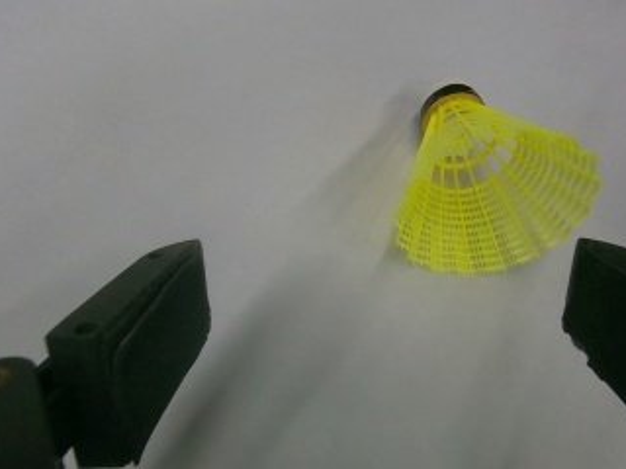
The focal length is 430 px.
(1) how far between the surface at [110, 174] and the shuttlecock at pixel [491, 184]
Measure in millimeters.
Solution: about 142 mm
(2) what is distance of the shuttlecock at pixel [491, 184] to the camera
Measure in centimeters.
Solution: about 16.3 cm
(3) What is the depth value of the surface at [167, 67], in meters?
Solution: about 0.180 m
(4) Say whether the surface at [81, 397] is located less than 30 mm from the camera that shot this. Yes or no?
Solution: no
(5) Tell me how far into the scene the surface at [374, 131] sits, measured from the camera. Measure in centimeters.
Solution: about 18.4 cm
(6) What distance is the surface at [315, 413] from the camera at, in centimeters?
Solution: about 13.0 cm
